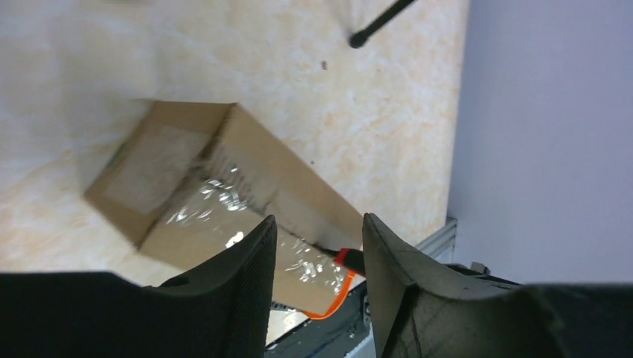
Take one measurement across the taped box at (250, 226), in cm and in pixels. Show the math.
Real size ≈ 21.6 cm
Edge pixels: (132, 133), (343, 299)
Size in the image = √((343 - 132)² + (299 - 133)²) = 268 px
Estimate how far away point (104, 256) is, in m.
0.254
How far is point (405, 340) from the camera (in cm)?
7.4
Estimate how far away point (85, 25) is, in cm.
21.9
